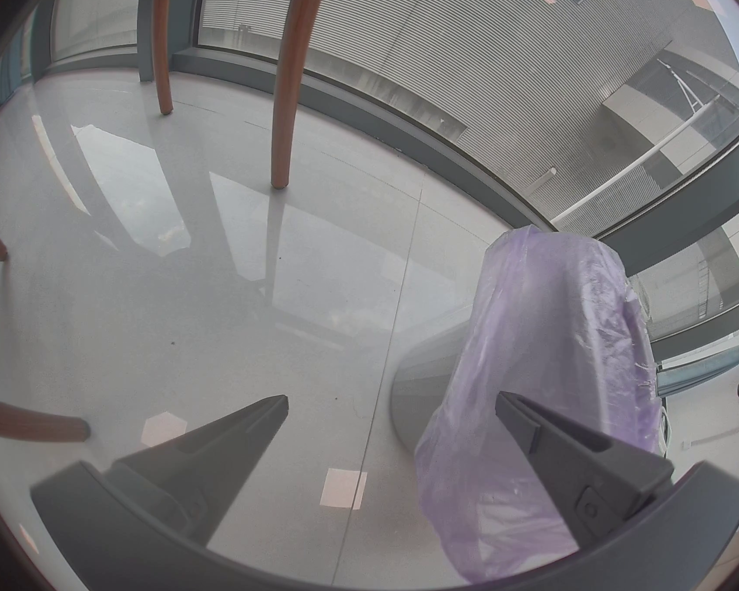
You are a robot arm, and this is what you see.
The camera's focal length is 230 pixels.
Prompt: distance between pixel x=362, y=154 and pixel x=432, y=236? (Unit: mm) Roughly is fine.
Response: 214mm

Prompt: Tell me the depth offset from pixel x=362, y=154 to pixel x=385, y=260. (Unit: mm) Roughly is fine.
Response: -62mm

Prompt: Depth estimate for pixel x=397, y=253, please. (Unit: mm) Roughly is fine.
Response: 348mm

